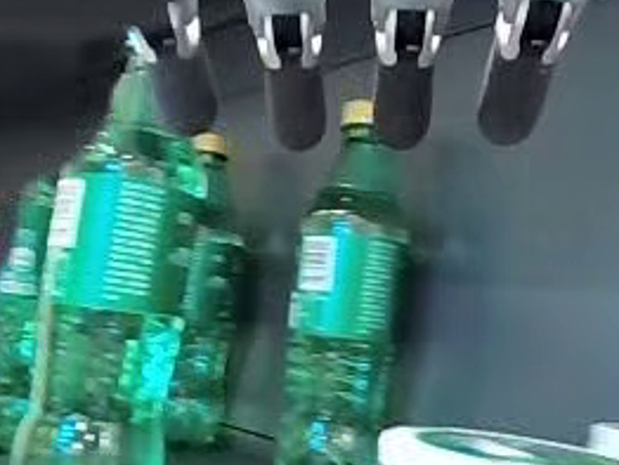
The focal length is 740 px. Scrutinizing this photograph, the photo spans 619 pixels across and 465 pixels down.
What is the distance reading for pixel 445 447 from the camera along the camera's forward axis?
6.30 inches

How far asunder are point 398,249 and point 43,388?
0.701ft

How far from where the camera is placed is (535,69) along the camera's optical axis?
0.171m

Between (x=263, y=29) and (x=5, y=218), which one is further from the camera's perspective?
(x=263, y=29)

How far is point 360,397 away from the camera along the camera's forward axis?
428 mm

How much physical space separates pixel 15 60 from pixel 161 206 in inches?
13.50

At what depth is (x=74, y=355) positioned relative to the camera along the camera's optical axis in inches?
14.69

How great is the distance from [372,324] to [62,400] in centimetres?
17.4

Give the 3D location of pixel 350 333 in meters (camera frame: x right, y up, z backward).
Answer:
(0.025, -0.060, -0.434)

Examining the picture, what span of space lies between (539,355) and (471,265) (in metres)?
0.074

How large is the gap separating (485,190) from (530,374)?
0.119 m

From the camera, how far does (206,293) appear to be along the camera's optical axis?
1.821ft

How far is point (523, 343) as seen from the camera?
435 mm

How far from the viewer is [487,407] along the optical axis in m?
0.446

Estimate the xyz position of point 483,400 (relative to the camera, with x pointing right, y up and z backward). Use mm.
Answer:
(107, -103, -448)

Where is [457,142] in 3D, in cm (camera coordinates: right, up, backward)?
(9.8, 5.9, -49.1)

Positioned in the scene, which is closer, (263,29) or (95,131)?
(95,131)

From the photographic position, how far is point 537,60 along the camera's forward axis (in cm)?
16.9

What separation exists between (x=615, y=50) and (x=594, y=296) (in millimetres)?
140

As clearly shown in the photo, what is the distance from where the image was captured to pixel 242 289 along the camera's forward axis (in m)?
0.595
